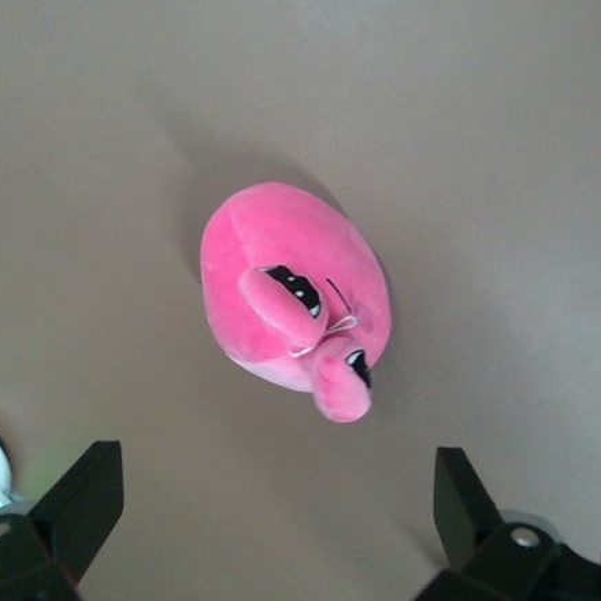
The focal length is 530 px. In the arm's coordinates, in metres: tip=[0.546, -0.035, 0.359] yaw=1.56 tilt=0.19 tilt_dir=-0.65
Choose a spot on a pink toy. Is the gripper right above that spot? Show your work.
Pink toy: at (295, 289)
Where the gripper would land: (327, 312)
Error right in the picture ~ -0.019 m
Error up in the picture ~ 0.015 m
Picture right, in the arm's axes = (cos(yaw), sin(yaw)) = (cos(1.56), sin(1.56)) = (0.011, 1.000)
Picture up, in the arm's axes = (-sin(yaw), cos(yaw)) = (-1.000, 0.011)
Move = error right * picture right + error up * picture up = -0.019 * (0.011, 1.000) + 0.015 * (-1.000, 0.011) = (-0.015, -0.019) m
Target = tip + move = (0.546, -0.035) + (-0.015, -0.019) = (0.531, -0.054) m
Length of the move = sqrt((-0.015)**2 + (-0.019)**2) = 0.024 m
Lined up (within 0.02 m)? 0.024 >= 0.02, so no
